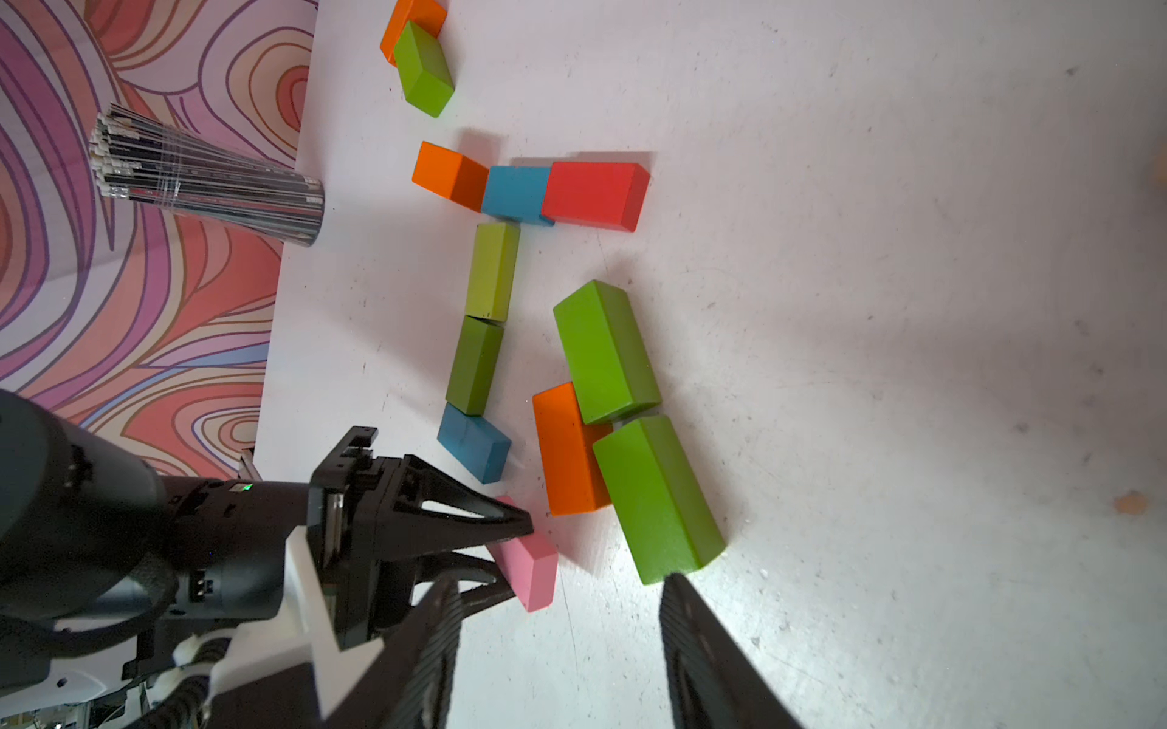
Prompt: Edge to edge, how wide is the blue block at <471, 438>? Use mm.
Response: Looks like 33 millimetres.

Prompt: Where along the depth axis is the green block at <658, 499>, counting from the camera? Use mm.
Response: 172 millimetres or so.

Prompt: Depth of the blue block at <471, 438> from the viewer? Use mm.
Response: 275 millimetres.

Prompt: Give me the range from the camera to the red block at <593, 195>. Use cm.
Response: I'd estimate 22 centimetres.

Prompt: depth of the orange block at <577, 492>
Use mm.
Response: The orange block at <577, 492> sits about 200 millimetres away.

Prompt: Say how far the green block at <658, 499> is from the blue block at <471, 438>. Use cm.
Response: Estimated: 14 centimetres.

